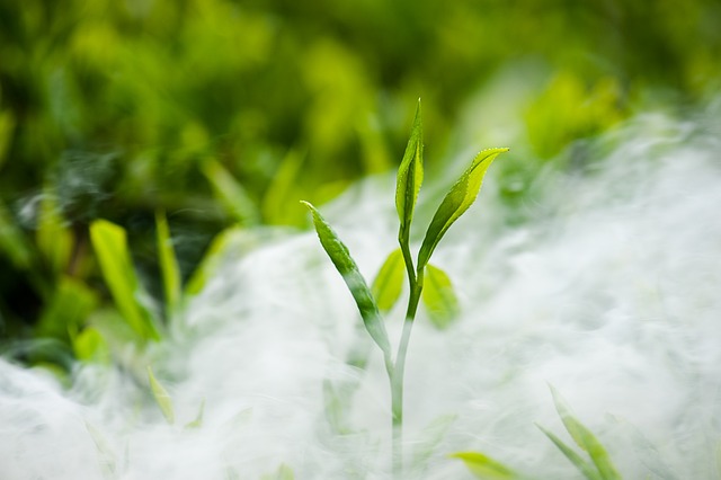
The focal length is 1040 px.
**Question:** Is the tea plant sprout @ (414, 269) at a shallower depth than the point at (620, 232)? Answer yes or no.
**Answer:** Yes

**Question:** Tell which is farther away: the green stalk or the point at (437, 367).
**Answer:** The point at (437, 367)

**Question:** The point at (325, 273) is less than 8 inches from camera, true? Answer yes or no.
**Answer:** No

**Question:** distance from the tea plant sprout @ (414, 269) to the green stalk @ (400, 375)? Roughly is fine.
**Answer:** 1 inch

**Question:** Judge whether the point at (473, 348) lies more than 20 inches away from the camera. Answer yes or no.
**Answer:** No

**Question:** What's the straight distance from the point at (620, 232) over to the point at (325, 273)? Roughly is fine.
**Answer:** 3 inches

